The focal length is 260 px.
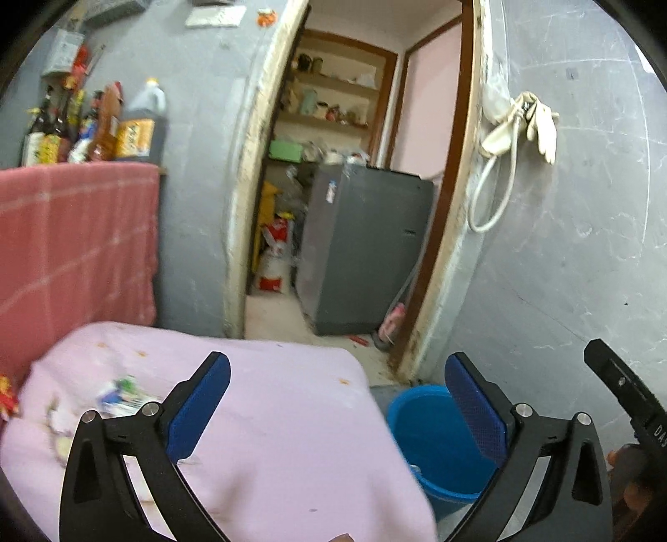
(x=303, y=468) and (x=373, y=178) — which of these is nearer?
(x=303, y=468)

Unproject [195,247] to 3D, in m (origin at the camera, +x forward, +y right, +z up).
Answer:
(0.635, -0.389, 0.095)

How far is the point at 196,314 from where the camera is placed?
0.71 metres

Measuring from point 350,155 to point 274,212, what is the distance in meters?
0.79

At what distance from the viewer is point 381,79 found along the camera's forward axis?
161.5 centimetres

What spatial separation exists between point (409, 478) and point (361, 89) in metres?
2.27

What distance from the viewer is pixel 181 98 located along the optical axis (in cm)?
46.1

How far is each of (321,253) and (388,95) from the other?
1.48 meters

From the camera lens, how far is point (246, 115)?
542 mm

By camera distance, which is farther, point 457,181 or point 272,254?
point 272,254

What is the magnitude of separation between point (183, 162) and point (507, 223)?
1.02 m

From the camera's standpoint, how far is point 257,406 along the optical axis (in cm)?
24.4

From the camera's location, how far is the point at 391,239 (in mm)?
1194

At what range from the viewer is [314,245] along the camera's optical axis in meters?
1.32

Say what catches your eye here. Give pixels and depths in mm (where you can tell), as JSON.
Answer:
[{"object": "bucket", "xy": [425, 430], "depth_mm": 465}, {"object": "pink cloth", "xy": [284, 425], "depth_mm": 225}, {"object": "red checked cloth", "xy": [75, 250]}, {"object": "grey marbled wall", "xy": [584, 250]}]

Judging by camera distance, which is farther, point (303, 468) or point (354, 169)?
point (354, 169)

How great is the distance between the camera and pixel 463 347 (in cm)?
88.8

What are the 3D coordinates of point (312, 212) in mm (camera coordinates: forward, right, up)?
(1395, -127, 382)
